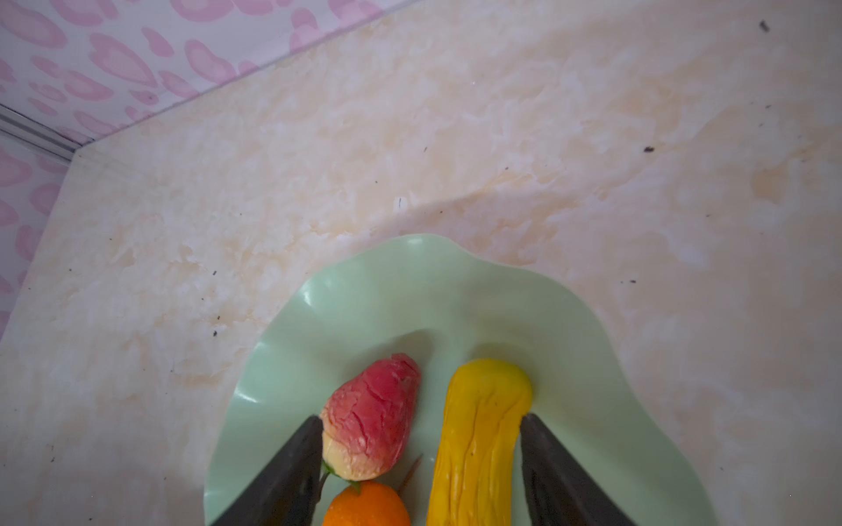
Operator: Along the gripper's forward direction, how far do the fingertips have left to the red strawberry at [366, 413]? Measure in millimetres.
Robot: 44mm from the fingertips.
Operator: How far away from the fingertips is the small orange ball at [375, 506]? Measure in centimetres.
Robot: My estimate: 9.2cm.
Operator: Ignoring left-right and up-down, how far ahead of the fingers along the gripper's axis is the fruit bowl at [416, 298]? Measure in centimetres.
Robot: 8.4cm in the pointing direction.
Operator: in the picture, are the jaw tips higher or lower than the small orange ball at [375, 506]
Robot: The jaw tips are higher in the picture.
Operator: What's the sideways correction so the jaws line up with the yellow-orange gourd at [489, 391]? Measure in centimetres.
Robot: 3.6cm to the right, roughly.
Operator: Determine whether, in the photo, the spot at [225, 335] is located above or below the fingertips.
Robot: In the photo, the spot at [225, 335] is above the fingertips.
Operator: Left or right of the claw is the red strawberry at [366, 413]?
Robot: Confirmed: left.
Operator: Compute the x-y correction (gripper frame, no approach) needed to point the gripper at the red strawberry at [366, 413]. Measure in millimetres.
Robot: It's 26mm to the left and 49mm down.
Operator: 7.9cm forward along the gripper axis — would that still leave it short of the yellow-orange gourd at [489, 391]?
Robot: No
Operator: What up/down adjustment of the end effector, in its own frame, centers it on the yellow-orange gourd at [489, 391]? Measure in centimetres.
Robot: Go 2.9cm down.
